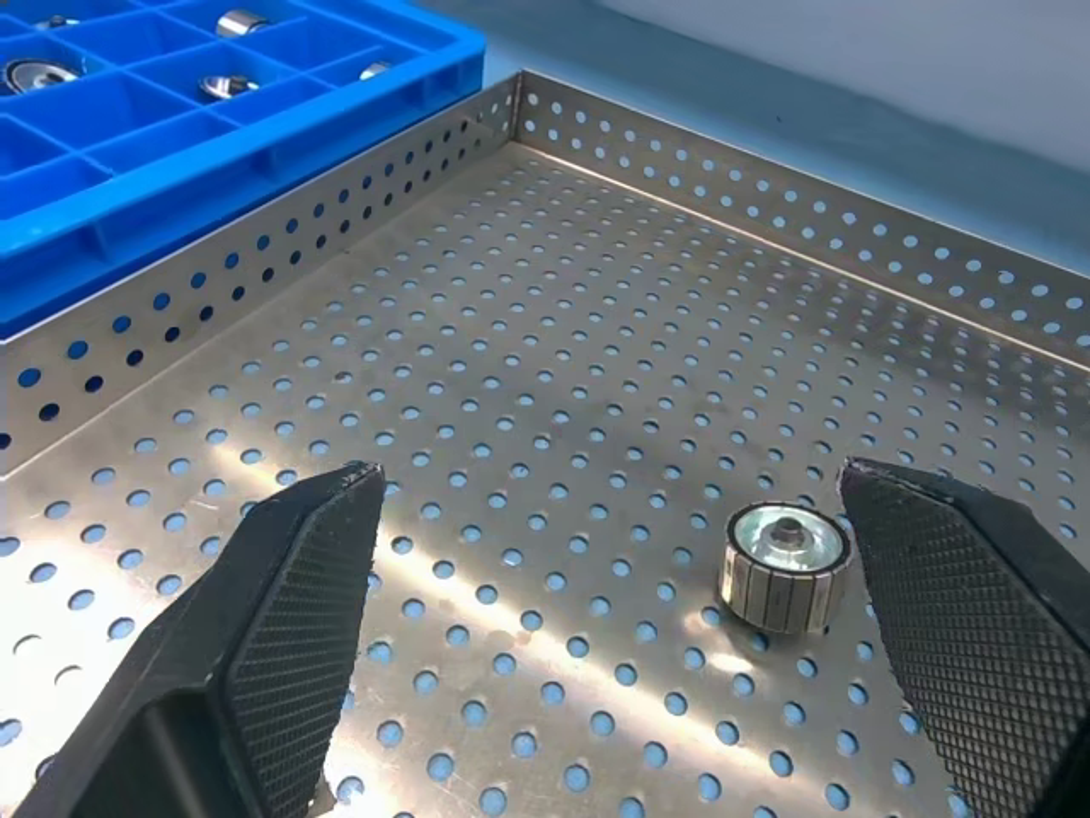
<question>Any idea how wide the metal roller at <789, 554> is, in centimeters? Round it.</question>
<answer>approx. 4 centimeters</answer>
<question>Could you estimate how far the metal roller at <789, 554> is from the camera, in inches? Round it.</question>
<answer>approx. 8 inches</answer>
